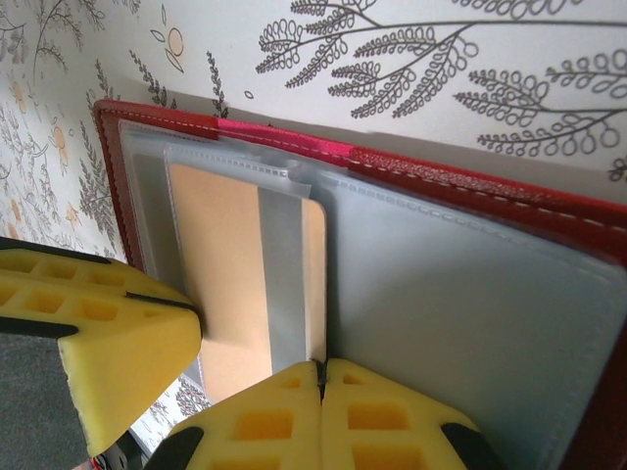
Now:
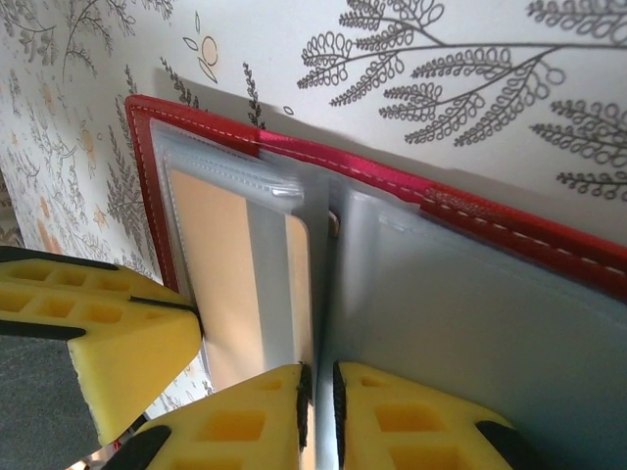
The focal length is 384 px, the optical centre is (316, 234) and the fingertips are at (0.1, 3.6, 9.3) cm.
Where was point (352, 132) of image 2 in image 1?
[305, 112]
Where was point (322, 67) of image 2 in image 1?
[277, 52]
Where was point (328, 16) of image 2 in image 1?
[281, 4]
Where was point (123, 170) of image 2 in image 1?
[95, 165]
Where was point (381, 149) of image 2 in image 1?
[331, 125]
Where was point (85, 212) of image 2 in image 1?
[58, 211]
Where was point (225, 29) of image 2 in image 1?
[189, 20]
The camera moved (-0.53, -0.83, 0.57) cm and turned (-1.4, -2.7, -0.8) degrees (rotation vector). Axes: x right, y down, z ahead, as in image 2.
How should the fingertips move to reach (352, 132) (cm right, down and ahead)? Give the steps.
In image 1: (305, 112)
Lens distortion: small
Corrected for the turn = (305, 112) rotated by (1.4, 2.7, 0.8) degrees = (325, 102)
Shift in y = 102 − 132 = -30 px
Pixels from centre = 102 − 234 = -132 px
Depth = (focal length × move down − pixels from centre × move ahead) ÷ shift = (384 × (-0.83) − (-132) × 0.57) ÷ (-30) = (-318.72 − (-75.24)) ÷ (-30) = -243.48 ÷ (-30) = 8.1 cm
Right of the camera = (x − centre x) × depth ÷ focal length = (352 − 316) × 8.1 ÷ 384 = 0.8 cm
Down from the camera = (y − centre y) × depth ÷ focal length = (132 − 234) × 8.1 ÷ 384 = -2.2 cm
From the fingertips = (right, down, depth) − fingertips = (0.8, -2.2, 8.1) − (0.1, 3.6, 9.3) = (0.7, -5.8, -1.2) cm
Between the fingers? no
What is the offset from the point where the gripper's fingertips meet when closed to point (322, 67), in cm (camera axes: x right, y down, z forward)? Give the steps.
In image 1: (277, 52)
Lens distortion: small
Corrected for the turn = (277, 52) rotated by (1.4, 2.7, 0.8) degrees = (297, 41)
Shift in y = 41 − 67 = -26 px
Pixels from centre = 41 − 234 = -193 px
Depth = (focal length × move down − pixels from centre × move ahead) ÷ shift = (384 × (-0.83) − (-193) × 0.57) ÷ (-26) = (-318.72 − (-110.01)) ÷ (-26) = -208.71 ÷ (-26) = 8.0 cm
Right of the camera = (x − centre x) × depth ÷ focal length = (322 − 316) × 8.0 ÷ 384 = 0.1 cm
Down from the camera = (y − centre y) × depth ÷ focal length = (67 − 234) × 8.0 ÷ 384 = -3.5 cm
From the fingertips = (right, down, depth) − fingertips = (0.1, -3.5, 8.0) − (0.1, 3.6, 9.3) = (0.0, -7.1, -1.3) cm
Between the fingers? no
